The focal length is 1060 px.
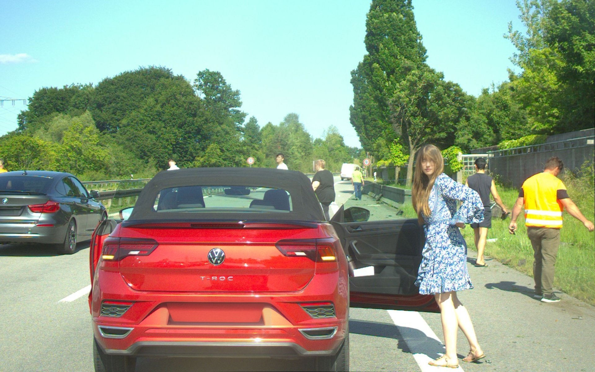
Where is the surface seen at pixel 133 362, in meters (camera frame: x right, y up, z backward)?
(-1.10, -1.21, -7.19)

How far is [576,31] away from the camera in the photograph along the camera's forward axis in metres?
30.1

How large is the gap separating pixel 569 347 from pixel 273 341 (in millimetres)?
3604

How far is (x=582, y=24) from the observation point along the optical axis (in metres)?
30.1

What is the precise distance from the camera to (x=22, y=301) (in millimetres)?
12186

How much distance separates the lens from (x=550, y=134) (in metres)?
40.2

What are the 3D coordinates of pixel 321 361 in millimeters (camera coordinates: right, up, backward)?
(168, -1155, -6881)

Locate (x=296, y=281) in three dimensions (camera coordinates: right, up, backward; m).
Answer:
(0.01, -0.63, -6.83)

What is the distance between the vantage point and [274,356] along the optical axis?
6861mm

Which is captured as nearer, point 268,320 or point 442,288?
point 268,320

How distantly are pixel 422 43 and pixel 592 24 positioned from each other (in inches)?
1346

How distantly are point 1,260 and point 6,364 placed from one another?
9419 millimetres

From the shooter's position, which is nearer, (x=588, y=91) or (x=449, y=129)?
(x=588, y=91)

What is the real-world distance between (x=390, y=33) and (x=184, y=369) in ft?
189

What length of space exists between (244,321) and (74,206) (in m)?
12.2

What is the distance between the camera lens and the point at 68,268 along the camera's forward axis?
1606 cm

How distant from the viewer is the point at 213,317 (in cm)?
694

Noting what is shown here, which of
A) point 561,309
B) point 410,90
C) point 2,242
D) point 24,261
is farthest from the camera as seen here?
point 410,90

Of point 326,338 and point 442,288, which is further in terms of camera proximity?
point 442,288

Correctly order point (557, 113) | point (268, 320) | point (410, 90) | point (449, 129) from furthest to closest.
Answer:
point (410, 90)
point (449, 129)
point (557, 113)
point (268, 320)

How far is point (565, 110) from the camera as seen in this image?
38.6 metres

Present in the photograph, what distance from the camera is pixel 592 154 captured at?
31.2 meters

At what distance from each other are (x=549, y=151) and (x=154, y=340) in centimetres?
3009
